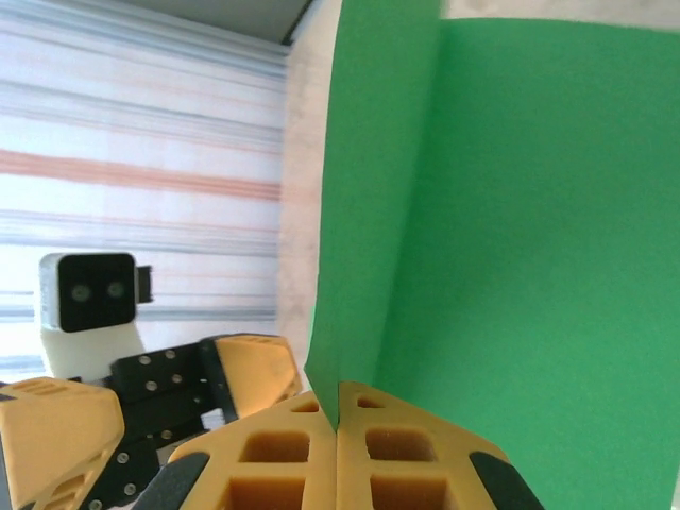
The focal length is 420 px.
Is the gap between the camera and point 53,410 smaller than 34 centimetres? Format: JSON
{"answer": true}
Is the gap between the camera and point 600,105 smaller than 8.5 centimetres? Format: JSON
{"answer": false}
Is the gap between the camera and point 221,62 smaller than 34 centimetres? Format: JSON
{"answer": false}
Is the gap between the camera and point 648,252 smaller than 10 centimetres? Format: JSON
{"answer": false}
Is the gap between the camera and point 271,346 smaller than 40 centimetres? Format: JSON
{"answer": true}
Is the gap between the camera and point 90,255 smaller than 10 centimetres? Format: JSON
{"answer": false}
